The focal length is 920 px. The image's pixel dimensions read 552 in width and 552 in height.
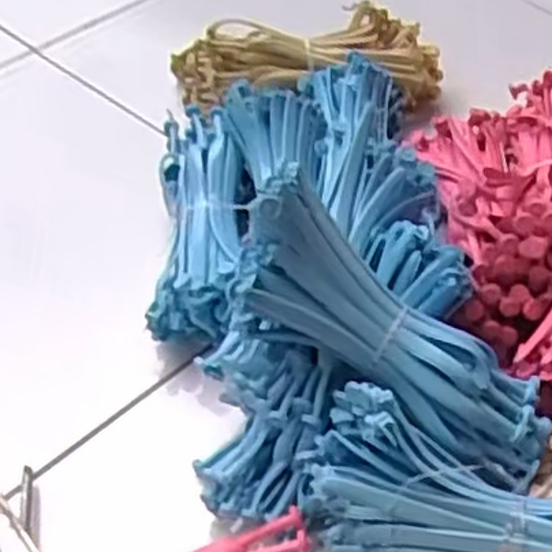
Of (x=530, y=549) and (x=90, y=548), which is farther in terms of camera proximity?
(x=90, y=548)

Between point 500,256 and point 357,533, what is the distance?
0.196m

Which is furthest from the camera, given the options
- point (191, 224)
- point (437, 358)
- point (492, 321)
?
point (191, 224)

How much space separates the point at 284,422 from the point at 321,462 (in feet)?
0.106

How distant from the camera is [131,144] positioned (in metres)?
0.935

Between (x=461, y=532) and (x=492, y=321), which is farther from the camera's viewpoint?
(x=492, y=321)

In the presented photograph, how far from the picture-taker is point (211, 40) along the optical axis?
781 mm

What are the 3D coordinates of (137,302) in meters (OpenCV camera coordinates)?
(-0.152, 0.031, 1.051)

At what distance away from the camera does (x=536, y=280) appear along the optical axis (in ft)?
1.867

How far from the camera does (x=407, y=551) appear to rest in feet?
1.557

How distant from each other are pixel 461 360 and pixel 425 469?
2.63 inches

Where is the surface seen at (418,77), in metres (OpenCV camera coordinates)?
(0.117, -0.162, 0.757)

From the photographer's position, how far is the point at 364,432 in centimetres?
49.5

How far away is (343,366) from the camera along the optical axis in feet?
1.715

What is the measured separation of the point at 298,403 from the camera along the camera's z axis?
1.693 feet

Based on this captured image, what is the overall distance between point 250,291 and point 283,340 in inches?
1.75

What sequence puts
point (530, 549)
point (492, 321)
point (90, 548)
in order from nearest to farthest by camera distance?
point (530, 549) < point (492, 321) < point (90, 548)

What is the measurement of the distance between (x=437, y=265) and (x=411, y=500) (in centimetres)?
14.7

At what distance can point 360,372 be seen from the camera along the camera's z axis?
1.703ft

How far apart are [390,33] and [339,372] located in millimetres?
379

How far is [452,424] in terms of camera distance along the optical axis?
50.6 centimetres

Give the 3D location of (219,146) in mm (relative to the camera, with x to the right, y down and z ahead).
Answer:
(-41, -95, 699)
